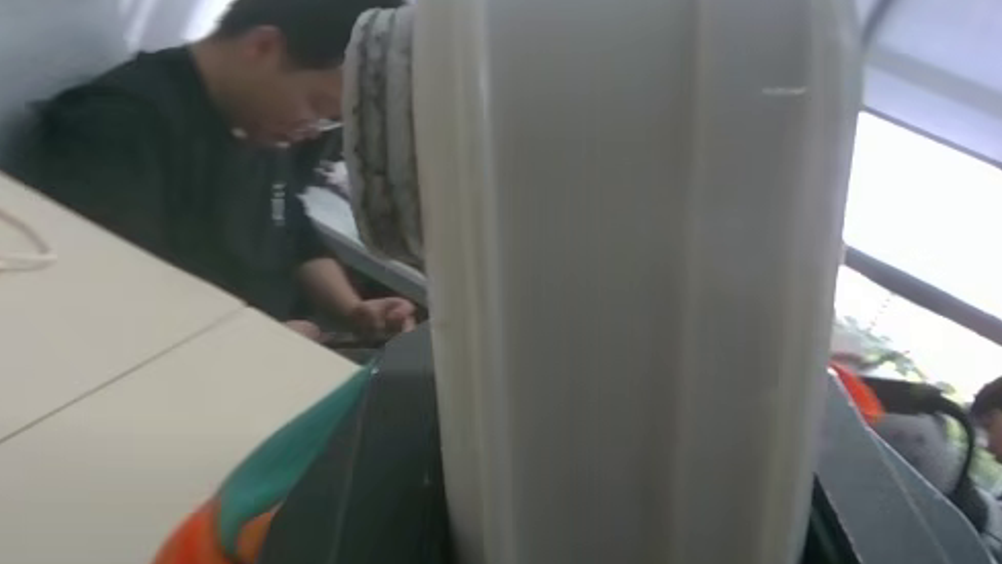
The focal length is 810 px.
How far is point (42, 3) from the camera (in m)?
0.88
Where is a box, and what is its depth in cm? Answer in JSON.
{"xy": [648, 306], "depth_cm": 5.6}
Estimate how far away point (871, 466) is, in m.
0.07
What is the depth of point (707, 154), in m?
0.06
